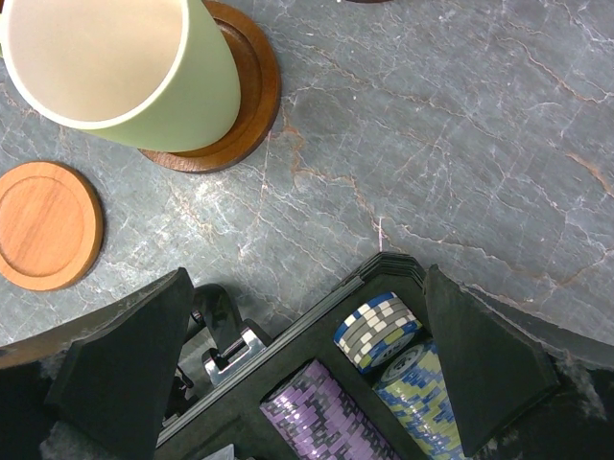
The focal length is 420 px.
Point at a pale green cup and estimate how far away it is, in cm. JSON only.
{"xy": [120, 64], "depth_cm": 22.6}
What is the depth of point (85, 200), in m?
0.278
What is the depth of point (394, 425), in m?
0.207
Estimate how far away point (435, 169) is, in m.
0.255
